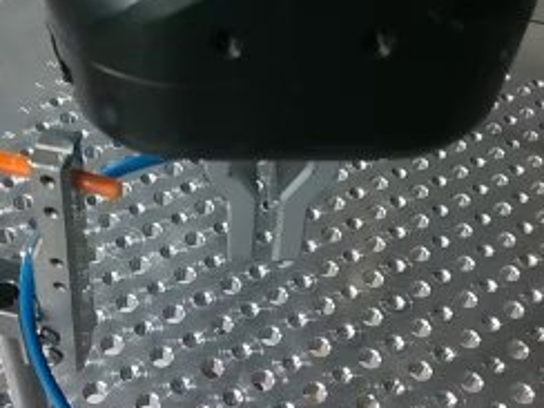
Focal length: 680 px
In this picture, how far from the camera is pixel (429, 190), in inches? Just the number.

14

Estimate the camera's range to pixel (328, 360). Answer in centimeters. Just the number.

27

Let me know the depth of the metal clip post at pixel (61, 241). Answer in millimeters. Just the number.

104

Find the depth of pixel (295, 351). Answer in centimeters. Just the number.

27

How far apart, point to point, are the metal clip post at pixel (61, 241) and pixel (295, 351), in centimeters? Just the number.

18

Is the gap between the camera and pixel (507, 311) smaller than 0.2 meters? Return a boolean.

False

